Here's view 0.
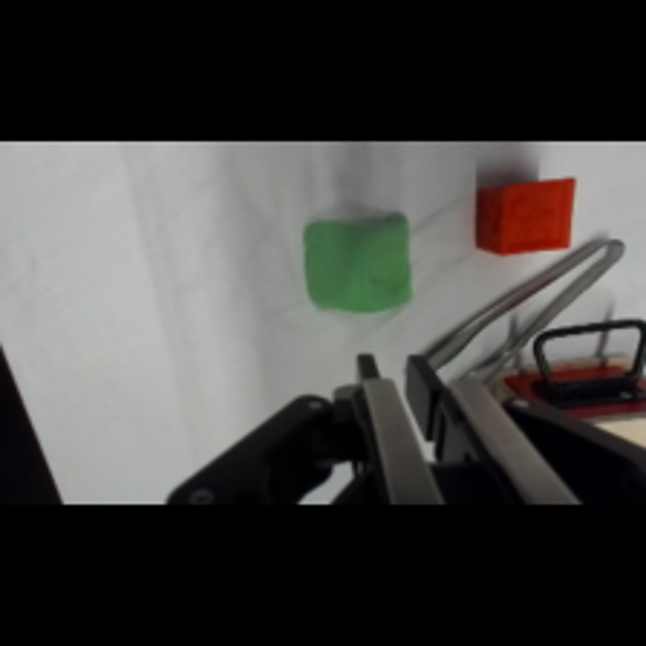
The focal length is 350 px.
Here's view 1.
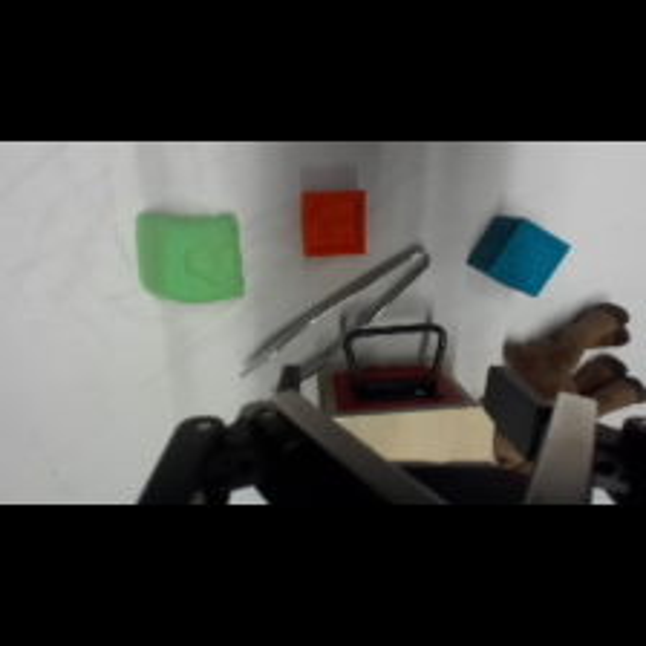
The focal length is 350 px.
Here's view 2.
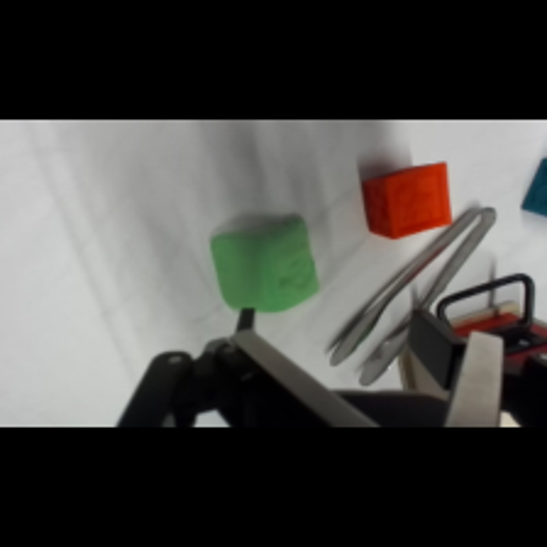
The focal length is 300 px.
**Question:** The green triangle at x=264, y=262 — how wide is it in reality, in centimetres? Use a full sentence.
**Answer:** The width of the green triangle at x=264, y=262 is 9.4 centimetres.

